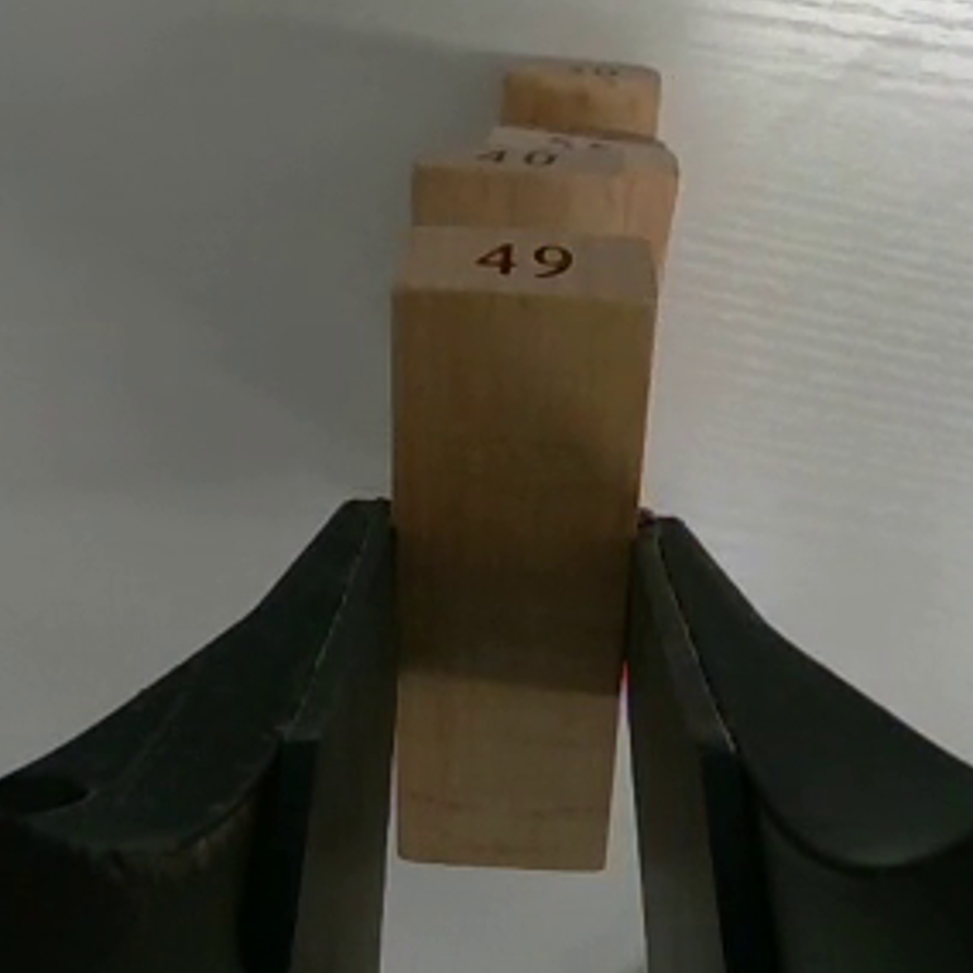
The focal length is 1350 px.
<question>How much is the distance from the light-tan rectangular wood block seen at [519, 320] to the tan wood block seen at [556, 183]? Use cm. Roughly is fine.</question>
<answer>roughly 4 centimetres</answer>
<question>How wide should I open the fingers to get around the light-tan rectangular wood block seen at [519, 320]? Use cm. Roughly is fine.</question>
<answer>roughly 2 centimetres</answer>
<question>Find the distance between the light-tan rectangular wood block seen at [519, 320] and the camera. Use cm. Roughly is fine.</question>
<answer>roughly 12 centimetres</answer>
